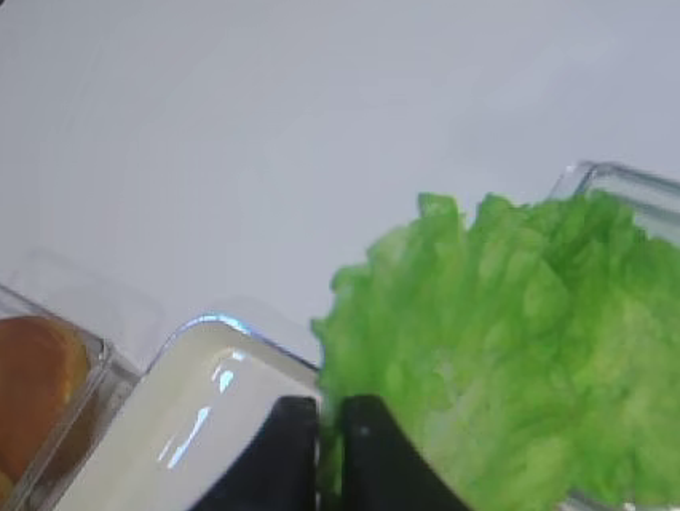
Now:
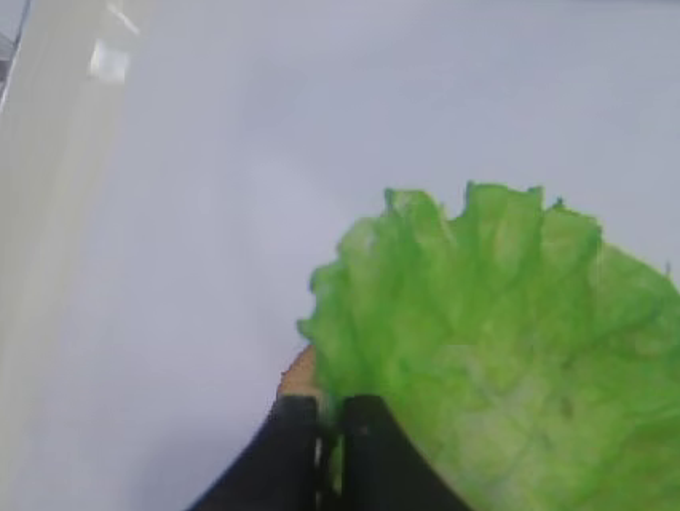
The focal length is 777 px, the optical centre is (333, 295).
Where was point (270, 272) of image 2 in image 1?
out of view
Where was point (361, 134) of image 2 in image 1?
out of view
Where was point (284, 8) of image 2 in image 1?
hidden
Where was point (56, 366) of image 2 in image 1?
out of view
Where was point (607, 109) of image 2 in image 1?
out of view
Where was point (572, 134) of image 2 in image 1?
out of view
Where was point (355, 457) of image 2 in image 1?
on the gripper
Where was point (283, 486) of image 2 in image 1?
on the gripper
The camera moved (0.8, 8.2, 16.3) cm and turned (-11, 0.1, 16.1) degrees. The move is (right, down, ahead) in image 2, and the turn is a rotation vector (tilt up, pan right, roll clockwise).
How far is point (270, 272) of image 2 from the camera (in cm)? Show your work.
Match in image 1: out of view, so can't triangulate
Depth ≈ 23.8 cm
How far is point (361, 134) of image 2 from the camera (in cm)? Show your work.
Match in image 1: out of view, so can't triangulate
Depth ≈ 23.0 cm
